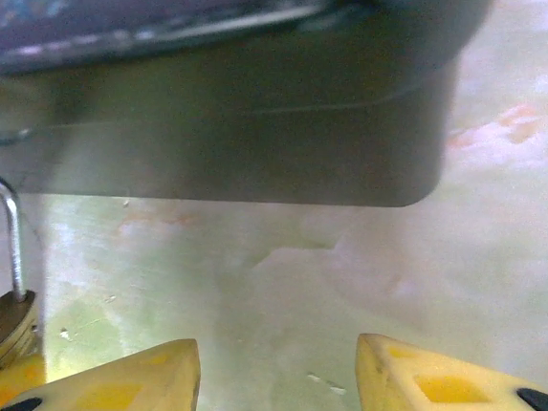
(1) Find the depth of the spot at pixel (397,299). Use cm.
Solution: About 10.1 cm from the camera.
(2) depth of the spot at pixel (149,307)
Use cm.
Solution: Depth: 13.0 cm.
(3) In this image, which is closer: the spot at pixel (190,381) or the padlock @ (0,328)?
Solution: That's the spot at pixel (190,381).
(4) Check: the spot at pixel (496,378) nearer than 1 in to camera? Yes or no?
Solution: no
